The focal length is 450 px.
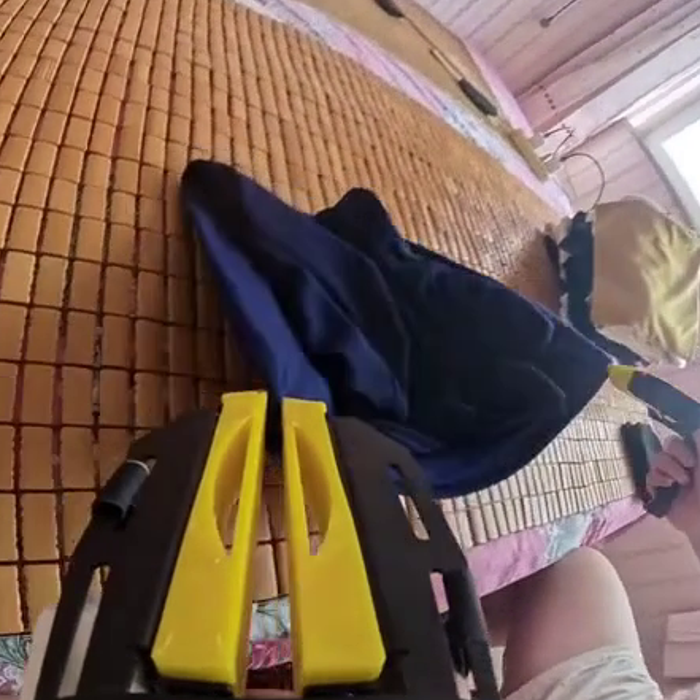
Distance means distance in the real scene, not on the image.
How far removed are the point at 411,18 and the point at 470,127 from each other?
0.692 meters

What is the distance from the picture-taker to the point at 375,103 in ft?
2.644

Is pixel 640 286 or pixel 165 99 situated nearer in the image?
pixel 165 99

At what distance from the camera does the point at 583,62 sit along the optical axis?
2.052 m

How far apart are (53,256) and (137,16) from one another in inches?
17.22

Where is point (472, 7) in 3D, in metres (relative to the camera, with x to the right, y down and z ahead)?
(0.654, -1.679, 1.829)

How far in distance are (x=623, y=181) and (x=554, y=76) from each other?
2.347ft

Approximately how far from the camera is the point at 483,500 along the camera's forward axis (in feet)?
1.736

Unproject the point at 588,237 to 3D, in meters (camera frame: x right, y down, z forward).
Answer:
(0.550, -0.262, 0.951)

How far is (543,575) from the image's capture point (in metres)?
0.665

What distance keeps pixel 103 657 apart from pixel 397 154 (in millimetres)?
827

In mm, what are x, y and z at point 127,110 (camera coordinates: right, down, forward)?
(-222, -258, 396)

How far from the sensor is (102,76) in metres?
0.393

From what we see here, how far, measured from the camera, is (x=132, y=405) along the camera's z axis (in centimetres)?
29.3

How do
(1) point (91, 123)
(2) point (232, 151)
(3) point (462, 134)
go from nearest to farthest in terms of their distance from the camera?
(1) point (91, 123)
(2) point (232, 151)
(3) point (462, 134)

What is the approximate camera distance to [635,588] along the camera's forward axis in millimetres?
1649

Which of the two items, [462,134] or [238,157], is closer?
[238,157]

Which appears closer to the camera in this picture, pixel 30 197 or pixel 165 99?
pixel 30 197

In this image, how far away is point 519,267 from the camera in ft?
3.105

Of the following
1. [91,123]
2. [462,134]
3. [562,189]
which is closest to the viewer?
[91,123]

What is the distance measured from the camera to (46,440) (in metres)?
0.243

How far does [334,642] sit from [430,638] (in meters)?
0.016

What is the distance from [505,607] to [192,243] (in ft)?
2.426
